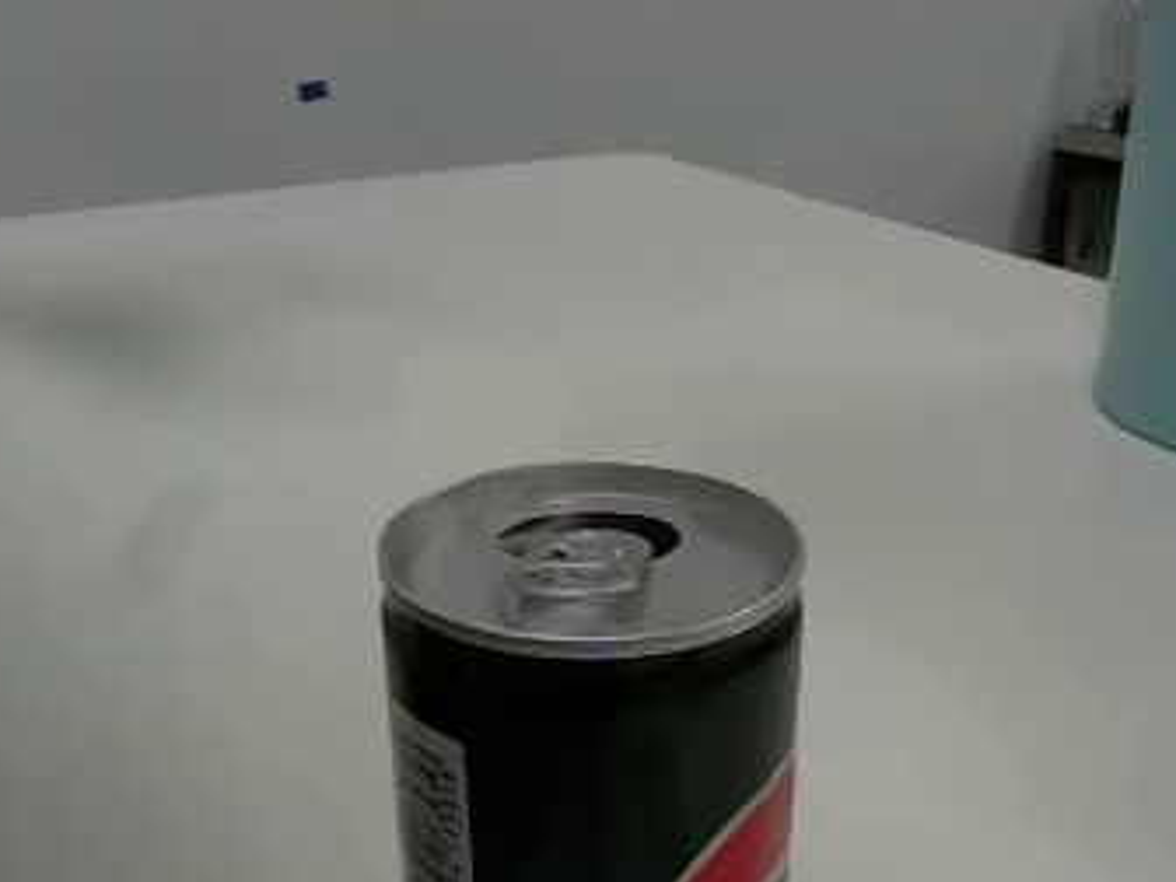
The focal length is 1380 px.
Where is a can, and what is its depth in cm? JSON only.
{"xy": [600, 862], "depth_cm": 15.8}
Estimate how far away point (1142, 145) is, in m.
0.472
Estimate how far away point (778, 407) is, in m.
0.520
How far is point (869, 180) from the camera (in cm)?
178.8
